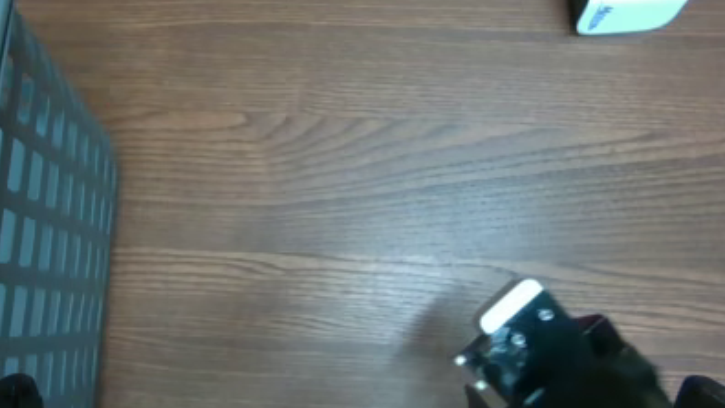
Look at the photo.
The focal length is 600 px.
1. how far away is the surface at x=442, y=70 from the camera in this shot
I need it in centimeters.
about 53.7 cm
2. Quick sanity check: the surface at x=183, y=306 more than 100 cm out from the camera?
nope
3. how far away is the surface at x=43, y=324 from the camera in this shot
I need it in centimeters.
about 32.9 cm
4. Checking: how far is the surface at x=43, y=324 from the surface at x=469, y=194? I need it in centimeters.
about 33.8 cm
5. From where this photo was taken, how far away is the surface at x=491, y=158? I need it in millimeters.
about 523 mm
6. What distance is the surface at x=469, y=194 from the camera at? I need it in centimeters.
about 51.5 cm
